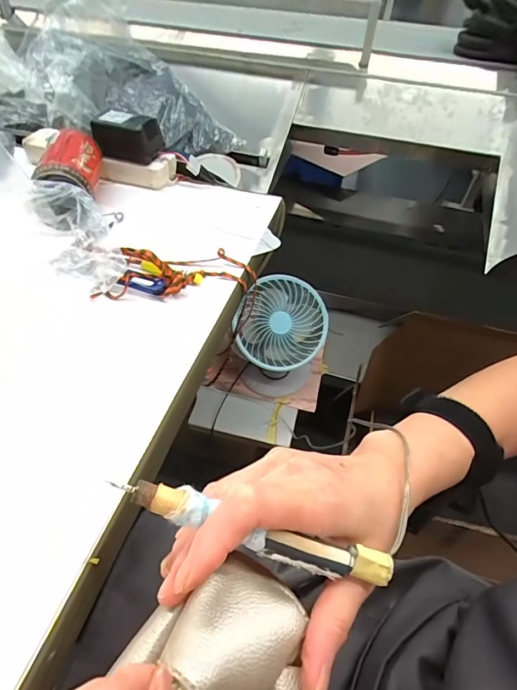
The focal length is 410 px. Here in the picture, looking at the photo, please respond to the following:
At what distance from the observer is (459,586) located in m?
0.33

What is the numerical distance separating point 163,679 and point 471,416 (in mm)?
237

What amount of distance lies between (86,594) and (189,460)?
33.65 inches

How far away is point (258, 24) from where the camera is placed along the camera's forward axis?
0.80 metres

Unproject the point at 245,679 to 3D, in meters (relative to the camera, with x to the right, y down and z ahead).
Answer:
(-0.006, 0.137, 0.168)

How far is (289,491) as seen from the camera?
19.0 cm

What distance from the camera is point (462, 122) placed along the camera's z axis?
645 mm

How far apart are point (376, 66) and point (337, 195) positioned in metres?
0.87

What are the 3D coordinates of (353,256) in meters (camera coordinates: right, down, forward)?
(0.310, -0.288, 1.328)

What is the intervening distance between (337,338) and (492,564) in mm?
546

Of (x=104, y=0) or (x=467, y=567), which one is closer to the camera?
(x=104, y=0)

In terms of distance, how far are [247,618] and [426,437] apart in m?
0.15

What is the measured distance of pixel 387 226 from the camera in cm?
137.7

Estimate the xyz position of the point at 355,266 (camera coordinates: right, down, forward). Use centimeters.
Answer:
(31.7, -25.6, 133.9)

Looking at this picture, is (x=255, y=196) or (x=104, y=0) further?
(x=104, y=0)

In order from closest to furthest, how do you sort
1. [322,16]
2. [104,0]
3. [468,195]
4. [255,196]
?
[255,196] < [104,0] < [322,16] < [468,195]

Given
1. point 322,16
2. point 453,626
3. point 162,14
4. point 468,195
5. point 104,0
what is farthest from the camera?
point 468,195

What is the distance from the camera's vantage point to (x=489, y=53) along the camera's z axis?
672 millimetres

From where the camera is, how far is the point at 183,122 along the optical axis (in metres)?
0.64

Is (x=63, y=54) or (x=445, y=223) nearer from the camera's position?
(x=63, y=54)

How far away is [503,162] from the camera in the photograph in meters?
0.60

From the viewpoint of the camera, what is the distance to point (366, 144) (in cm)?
70.3

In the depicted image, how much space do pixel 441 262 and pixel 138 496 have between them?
1.33 m
